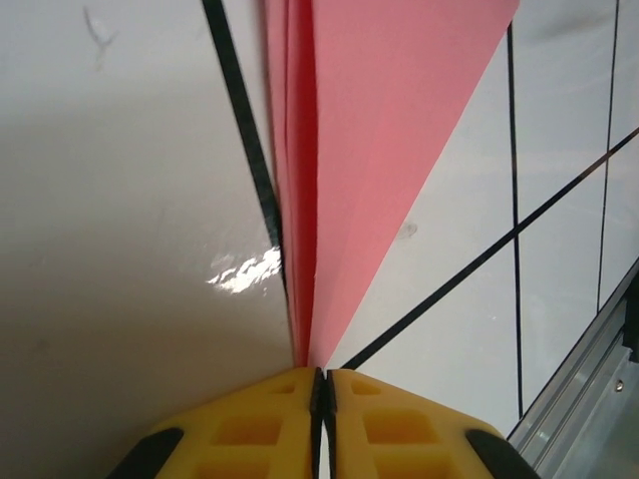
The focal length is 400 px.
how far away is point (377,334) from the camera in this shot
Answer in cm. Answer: 10.8 cm
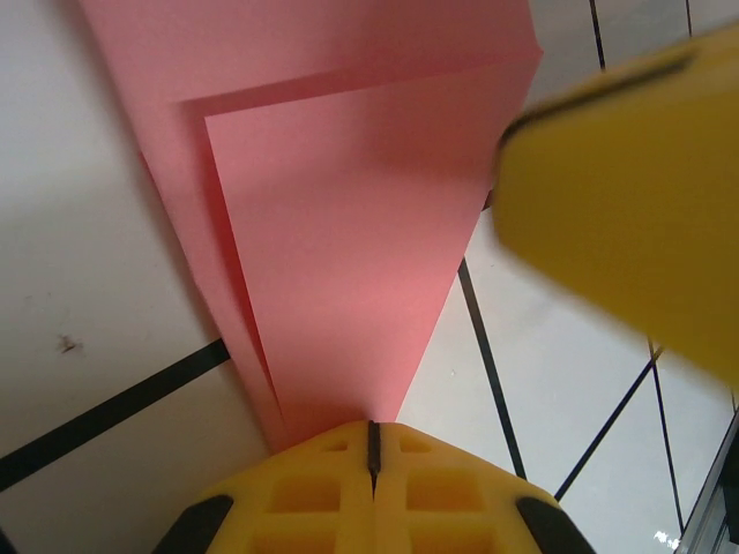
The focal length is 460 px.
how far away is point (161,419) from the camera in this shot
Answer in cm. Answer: 7.1 cm
